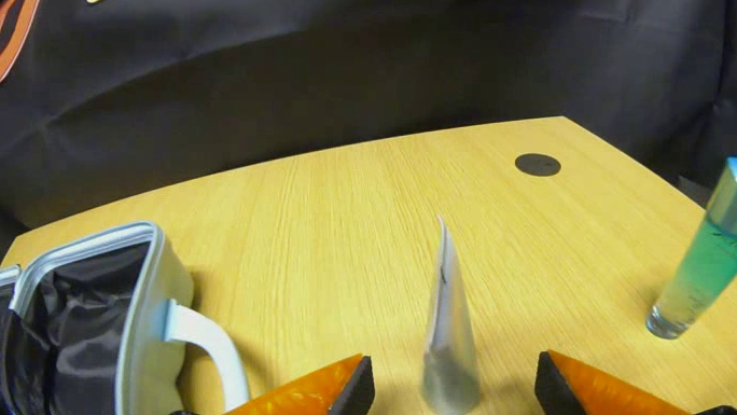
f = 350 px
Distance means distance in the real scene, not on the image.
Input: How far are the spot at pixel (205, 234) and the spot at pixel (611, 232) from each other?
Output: 0.392 m
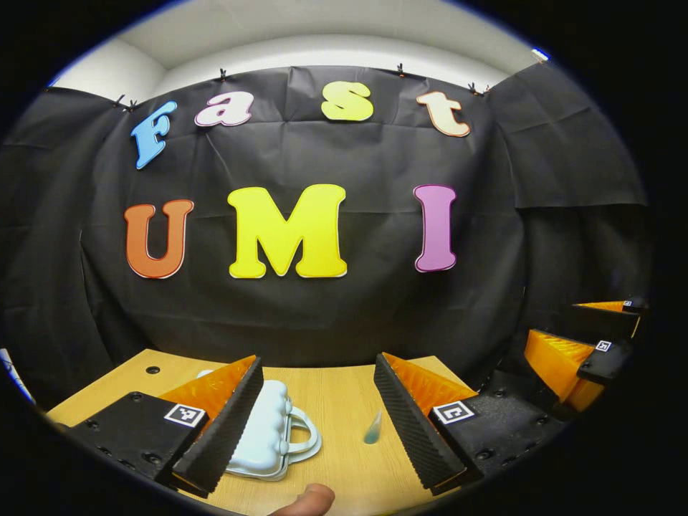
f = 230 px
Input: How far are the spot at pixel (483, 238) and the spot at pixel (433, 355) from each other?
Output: 0.476 m
